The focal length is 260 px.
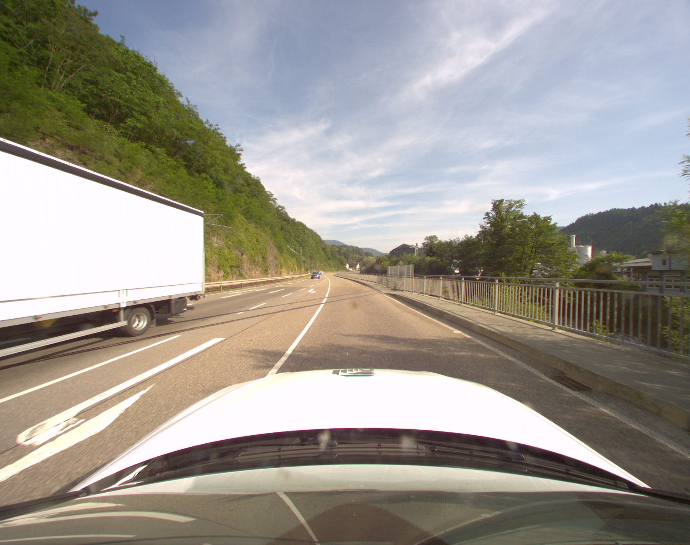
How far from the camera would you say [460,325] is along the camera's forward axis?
24.1ft

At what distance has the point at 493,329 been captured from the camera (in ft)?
19.9

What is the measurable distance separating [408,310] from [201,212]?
8.38 meters

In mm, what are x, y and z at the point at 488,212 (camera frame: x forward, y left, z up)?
(58998, -31567, 13138)

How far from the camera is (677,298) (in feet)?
12.3

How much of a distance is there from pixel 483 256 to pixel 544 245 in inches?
543

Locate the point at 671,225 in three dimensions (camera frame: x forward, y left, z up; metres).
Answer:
(4.05, -5.05, 0.70)

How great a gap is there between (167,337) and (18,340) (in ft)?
7.81

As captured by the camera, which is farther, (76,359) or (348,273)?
(348,273)

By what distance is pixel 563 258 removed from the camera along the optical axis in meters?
42.7

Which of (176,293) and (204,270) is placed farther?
(204,270)

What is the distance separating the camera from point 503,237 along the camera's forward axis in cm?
5534

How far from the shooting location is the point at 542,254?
43.3 metres

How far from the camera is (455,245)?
62.4 metres

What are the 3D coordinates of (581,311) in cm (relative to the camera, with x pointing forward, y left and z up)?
(522, -469, -82)

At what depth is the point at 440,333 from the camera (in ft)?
21.0

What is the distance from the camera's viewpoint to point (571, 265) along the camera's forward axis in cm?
4400

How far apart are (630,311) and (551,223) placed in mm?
54195

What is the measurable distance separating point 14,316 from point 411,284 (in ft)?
55.7

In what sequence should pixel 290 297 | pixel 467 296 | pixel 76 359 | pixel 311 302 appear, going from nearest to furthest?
pixel 76 359 < pixel 467 296 < pixel 311 302 < pixel 290 297

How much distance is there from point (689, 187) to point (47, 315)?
1070cm

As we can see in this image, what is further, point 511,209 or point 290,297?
point 511,209

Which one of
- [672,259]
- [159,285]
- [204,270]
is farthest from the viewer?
[204,270]
